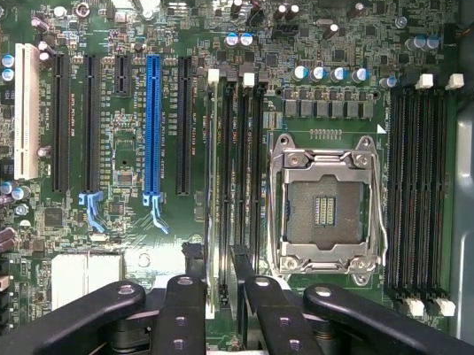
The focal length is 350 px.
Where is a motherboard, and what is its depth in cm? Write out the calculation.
Position in the image: (219, 120)
Edges: (0, 173), (453, 166)
Span in the image = sqrt((453 - 0)^2 + (173 - 166)^2) = 453 px
Actual span: about 31.0 cm
Depth = focal length * actual span / span in the image = 350 * 31.0 / 453 = 24.0 cm
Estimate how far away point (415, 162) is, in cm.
23.8
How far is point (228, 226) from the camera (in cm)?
23.7
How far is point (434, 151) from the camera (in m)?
0.239
